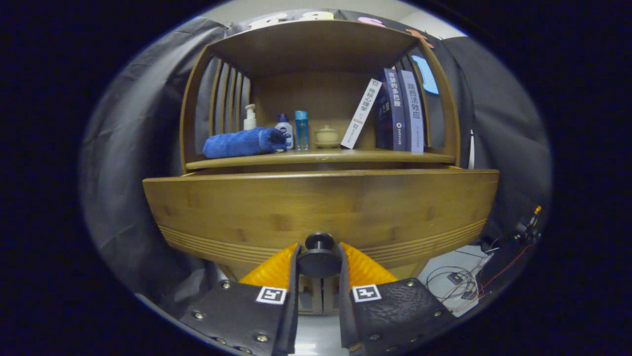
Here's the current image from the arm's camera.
Query: If I'm looking through this camera, how far away is the point at <351, 68>? Round it.
Result: 46 cm
Query: Where along the depth axis is the point at <419, 112>, counting from the camera? Round it.
Result: 30 cm
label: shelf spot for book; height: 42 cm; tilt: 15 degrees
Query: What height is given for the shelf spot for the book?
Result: 42 cm
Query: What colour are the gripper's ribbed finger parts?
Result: They are yellow-orange.
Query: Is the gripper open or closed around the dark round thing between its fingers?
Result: Closed around it
Query: Estimate the distance from the camera to the point at <315, 111>. Round it.
Result: 56 cm
Query: the depth at the drawer near <321, 207>? Round it.
Result: 14 cm
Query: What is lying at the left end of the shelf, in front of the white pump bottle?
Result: A rolled cloth or towel
